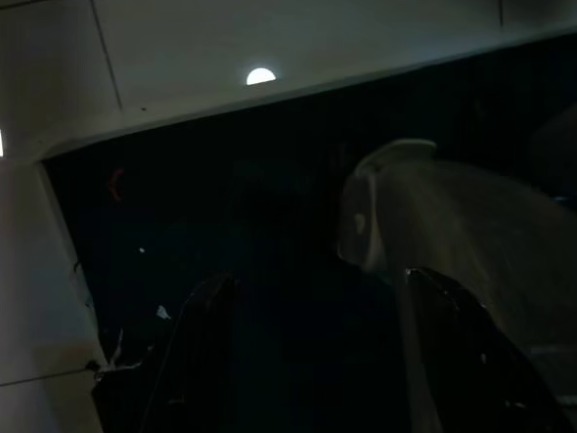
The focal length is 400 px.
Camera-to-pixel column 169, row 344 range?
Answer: 7.5 cm
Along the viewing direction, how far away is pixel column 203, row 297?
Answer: 8.7 cm
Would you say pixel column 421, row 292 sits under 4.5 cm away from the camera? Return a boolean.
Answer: False
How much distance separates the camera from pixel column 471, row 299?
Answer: 8.6 cm
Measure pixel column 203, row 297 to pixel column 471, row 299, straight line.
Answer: 5.8 cm
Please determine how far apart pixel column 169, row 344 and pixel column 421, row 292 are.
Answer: 6.1 cm
